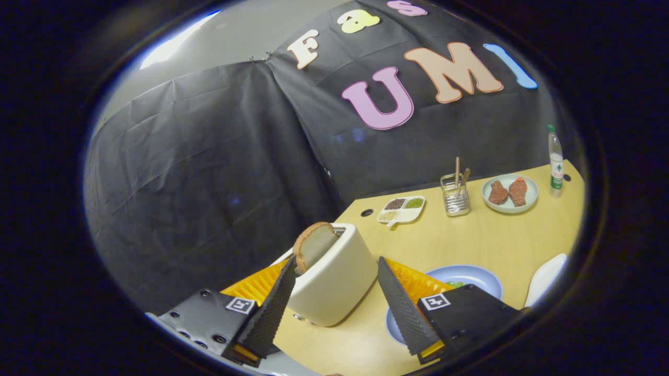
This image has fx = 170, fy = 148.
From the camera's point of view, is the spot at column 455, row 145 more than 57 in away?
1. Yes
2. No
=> 2
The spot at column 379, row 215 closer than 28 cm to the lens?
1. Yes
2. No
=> 2
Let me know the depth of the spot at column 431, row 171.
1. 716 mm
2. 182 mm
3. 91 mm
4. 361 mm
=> 1
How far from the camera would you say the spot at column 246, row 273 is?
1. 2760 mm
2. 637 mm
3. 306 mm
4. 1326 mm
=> 2
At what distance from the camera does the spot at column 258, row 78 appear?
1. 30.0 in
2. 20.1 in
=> 1
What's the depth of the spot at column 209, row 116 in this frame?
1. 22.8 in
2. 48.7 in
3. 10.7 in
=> 1
